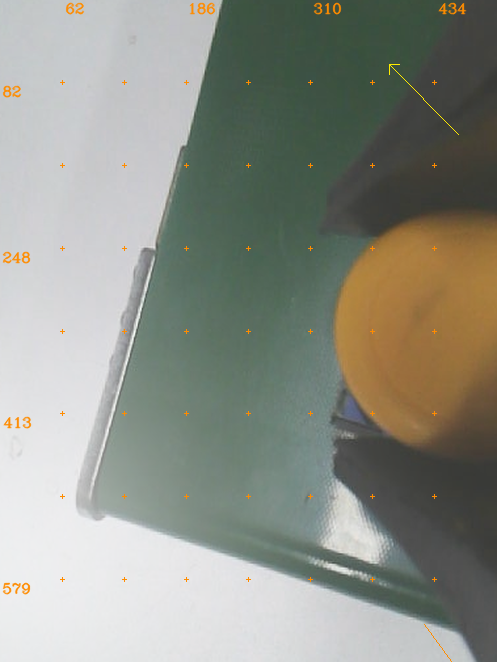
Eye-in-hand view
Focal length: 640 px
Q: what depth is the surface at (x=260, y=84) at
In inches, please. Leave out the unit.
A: 7.4
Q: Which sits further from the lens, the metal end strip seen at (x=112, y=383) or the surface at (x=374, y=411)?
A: metal end strip seen at (x=112, y=383)
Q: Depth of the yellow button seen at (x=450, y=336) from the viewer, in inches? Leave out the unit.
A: 3.9
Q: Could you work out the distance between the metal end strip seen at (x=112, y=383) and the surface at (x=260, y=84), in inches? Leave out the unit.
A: 3.8
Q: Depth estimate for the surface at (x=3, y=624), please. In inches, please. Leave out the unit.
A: 10.1
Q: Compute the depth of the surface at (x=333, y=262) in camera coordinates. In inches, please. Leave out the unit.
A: 7.0
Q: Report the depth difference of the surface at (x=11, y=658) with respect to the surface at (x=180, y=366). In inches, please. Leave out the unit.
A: 2.8
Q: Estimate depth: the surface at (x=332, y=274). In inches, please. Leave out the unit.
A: 7.0
